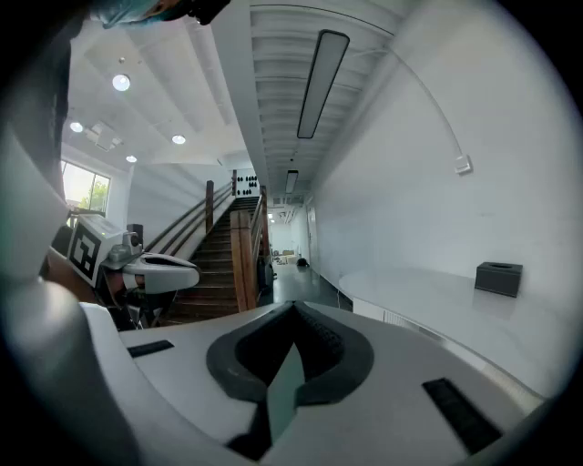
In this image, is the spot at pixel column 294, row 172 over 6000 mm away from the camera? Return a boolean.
false

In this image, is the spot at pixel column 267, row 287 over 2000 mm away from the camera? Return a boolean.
true

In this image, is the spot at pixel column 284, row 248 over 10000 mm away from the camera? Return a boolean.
false

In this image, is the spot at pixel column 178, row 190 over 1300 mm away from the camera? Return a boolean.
true

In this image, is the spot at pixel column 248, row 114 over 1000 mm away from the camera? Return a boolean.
true

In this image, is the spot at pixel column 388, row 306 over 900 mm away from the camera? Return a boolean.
false

